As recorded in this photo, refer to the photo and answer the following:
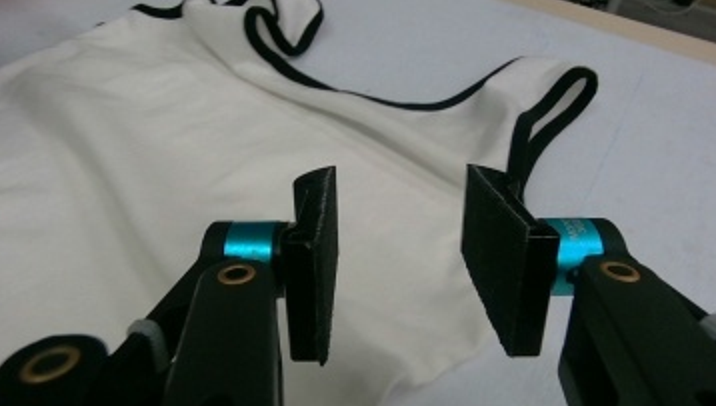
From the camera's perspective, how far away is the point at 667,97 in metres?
0.292

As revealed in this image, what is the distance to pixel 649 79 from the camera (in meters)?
0.306

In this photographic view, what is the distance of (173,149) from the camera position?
0.807ft

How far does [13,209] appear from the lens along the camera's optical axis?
21.5cm

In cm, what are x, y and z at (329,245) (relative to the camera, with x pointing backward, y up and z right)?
(-9.2, -0.9, -0.6)

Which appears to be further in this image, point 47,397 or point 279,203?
point 279,203

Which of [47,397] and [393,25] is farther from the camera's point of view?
[393,25]

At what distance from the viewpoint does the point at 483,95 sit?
287 mm

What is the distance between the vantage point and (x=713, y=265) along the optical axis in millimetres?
201

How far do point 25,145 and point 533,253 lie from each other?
0.923 ft

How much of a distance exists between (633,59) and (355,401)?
32.2 cm

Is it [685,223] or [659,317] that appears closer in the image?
[659,317]

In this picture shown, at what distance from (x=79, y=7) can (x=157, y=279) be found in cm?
30.0

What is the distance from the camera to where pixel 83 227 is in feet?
0.682

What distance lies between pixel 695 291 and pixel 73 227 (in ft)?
0.946

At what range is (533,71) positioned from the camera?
0.960 feet

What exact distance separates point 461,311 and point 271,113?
166mm

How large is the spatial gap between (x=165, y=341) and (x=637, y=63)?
14.51 inches

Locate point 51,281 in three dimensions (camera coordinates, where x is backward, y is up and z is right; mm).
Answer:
(-188, -34, -133)

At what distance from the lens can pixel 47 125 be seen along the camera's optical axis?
0.847 ft

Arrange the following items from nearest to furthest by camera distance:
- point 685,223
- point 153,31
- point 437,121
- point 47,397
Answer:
point 47,397
point 685,223
point 437,121
point 153,31

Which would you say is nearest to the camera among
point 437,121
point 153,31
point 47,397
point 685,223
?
point 47,397

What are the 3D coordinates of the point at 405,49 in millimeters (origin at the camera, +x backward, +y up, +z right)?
(-326, 115, 35)
